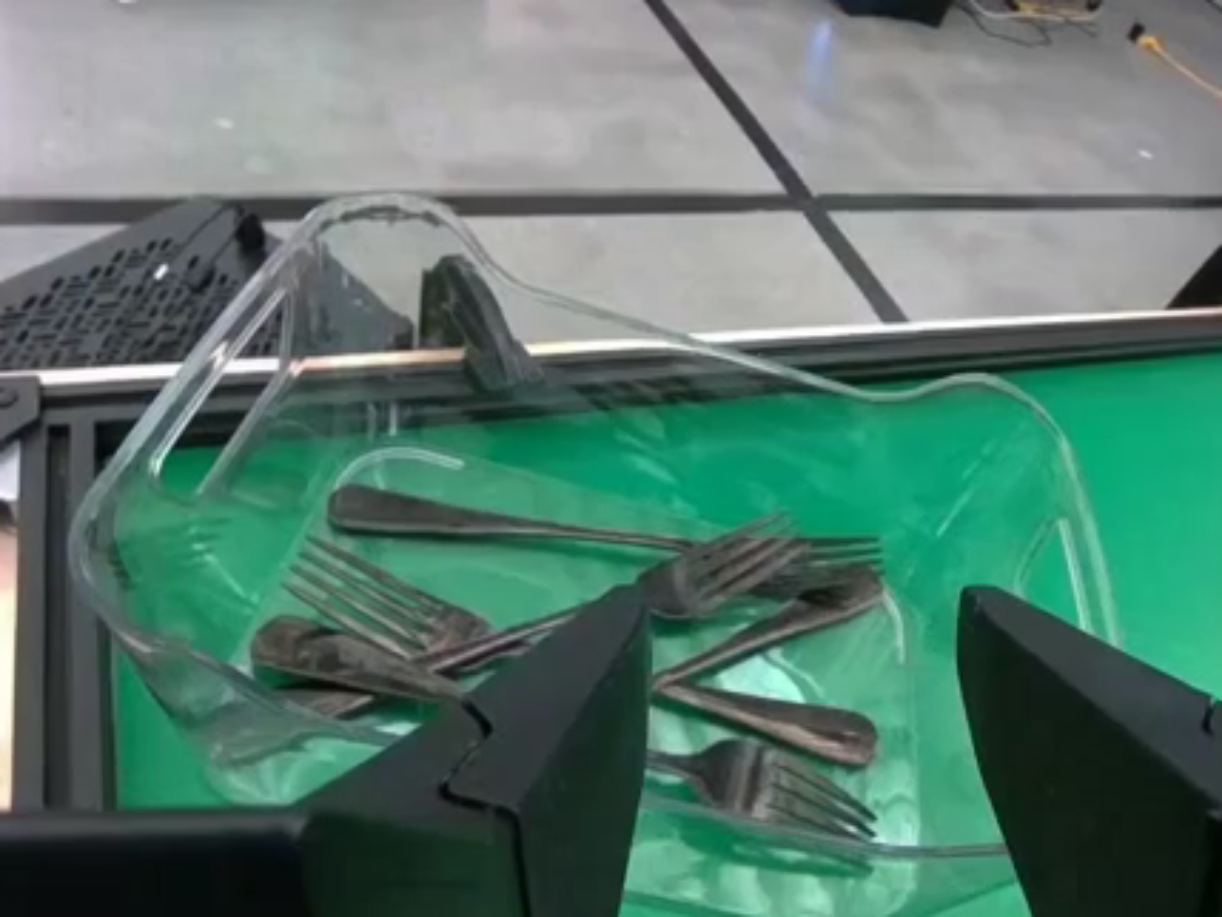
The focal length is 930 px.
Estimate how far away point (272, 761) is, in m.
0.262
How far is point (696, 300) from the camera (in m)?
1.809
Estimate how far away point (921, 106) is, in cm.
273.9
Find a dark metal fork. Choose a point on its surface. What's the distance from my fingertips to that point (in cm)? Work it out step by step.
Where the fingertips would meet: at (807, 629), depth ≈ 11.0 cm
Dark metal fork: at (759, 784), depth ≈ 30.2 cm
Forward = object depth − fingertip depth = 30.2 − 11.0 = 19.2 cm
Right of the fingertips ≈ 0.2 cm
Down from the fingertips ≈ 8.5 cm
Total distance = √(forward² + right² + down²) = √(19.2² + 0.2² + 8.5²) = 21.0 cm
